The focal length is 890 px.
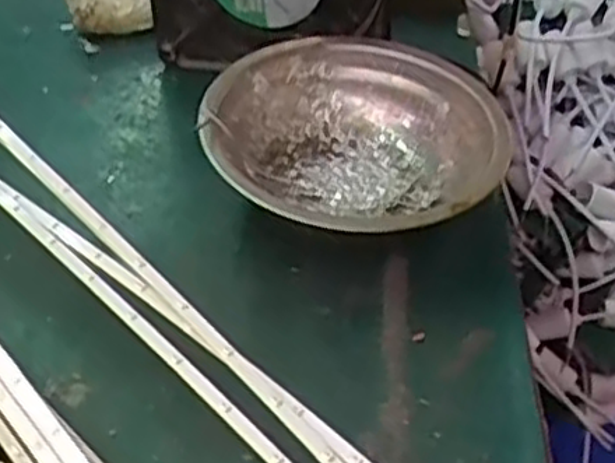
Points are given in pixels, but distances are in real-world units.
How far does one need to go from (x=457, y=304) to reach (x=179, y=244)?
121 mm

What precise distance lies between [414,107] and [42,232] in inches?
7.13

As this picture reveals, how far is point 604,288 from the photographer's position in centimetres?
88.3

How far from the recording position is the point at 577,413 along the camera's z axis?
850 millimetres

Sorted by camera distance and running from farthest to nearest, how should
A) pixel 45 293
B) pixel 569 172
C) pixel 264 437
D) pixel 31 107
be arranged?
1. pixel 569 172
2. pixel 31 107
3. pixel 45 293
4. pixel 264 437

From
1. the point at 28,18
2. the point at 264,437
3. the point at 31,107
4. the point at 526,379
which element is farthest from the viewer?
the point at 28,18

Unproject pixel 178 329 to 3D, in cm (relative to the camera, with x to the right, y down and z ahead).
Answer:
(-4.4, 3.4, 30.7)

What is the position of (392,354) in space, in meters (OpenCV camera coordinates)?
(0.032, 0.047, 0.335)

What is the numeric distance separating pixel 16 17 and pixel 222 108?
19.8 cm

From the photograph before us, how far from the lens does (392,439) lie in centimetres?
30.5

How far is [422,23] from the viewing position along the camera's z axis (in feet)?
1.66

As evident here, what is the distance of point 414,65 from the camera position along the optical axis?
417 millimetres

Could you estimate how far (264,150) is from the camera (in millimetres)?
413

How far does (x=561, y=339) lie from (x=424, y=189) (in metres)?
0.49

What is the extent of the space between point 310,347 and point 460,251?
0.08m

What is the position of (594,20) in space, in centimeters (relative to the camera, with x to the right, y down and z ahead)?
(28.4, -20.9, 87.8)

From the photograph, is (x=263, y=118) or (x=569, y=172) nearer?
(x=263, y=118)

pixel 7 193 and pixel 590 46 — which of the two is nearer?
pixel 7 193

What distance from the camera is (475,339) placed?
0.34 m

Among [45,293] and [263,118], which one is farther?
[263,118]

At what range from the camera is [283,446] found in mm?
277

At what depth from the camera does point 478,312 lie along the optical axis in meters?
0.35

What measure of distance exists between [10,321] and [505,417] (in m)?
0.19
